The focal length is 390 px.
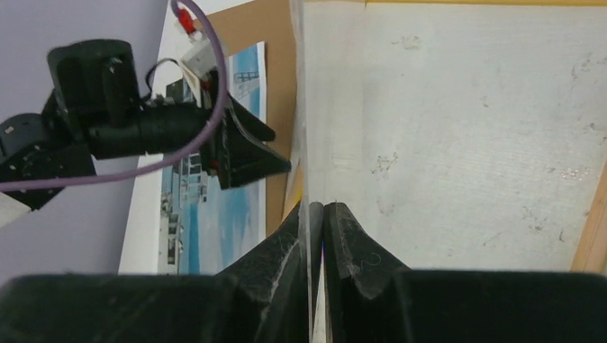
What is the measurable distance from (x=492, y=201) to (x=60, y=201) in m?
0.78

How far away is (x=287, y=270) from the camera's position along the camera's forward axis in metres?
0.08

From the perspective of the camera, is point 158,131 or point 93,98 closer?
point 93,98

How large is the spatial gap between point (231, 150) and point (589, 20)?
35.8 cm

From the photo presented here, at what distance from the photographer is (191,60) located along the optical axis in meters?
0.39

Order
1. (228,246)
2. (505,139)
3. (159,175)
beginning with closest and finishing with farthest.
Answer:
(505,139) < (228,246) < (159,175)

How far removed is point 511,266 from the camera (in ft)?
1.13

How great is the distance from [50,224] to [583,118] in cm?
87.7

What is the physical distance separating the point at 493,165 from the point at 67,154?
1.329ft

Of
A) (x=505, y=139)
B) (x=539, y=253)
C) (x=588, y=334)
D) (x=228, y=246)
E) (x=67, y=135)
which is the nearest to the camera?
(x=588, y=334)

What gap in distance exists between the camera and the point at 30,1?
0.70m

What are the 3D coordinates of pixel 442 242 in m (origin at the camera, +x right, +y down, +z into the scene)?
(0.142, 0.072, 0.392)

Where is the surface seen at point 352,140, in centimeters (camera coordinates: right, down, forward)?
(6.1, -3.8, 47.7)

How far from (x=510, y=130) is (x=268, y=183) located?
1.067ft

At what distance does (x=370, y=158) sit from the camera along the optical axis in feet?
1.51

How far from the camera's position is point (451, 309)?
0.03m

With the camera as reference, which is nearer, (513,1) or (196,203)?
(513,1)

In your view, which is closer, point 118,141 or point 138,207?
point 118,141

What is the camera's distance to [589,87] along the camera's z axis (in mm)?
316

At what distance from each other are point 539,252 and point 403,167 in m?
0.16

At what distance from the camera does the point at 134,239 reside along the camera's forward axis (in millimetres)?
817

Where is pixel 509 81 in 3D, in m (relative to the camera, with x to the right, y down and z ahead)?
(0.199, -0.087, 0.361)

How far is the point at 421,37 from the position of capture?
428 millimetres
